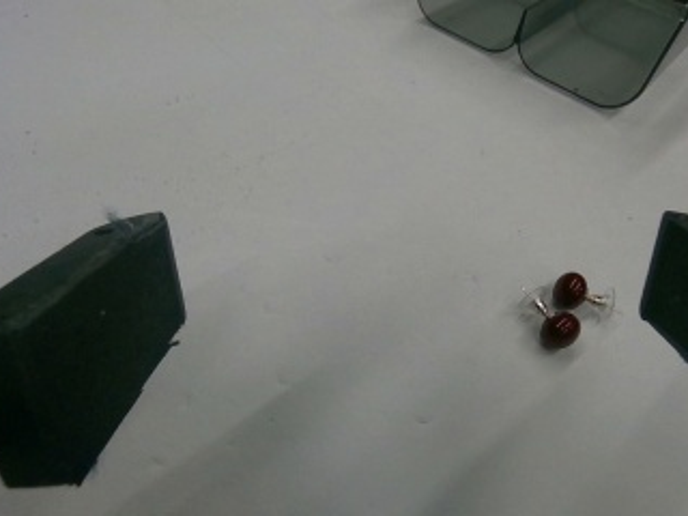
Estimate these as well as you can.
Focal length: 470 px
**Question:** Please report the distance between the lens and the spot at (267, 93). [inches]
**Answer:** About 7.8 in.

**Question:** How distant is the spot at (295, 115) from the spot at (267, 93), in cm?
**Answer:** About 1.9 cm.

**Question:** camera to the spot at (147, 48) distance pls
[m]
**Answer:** About 0.213 m.

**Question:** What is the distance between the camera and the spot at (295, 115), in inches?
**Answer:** About 7.5 in.

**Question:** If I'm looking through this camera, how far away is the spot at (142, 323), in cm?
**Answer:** About 7.6 cm.

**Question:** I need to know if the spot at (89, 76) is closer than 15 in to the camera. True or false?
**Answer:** True.

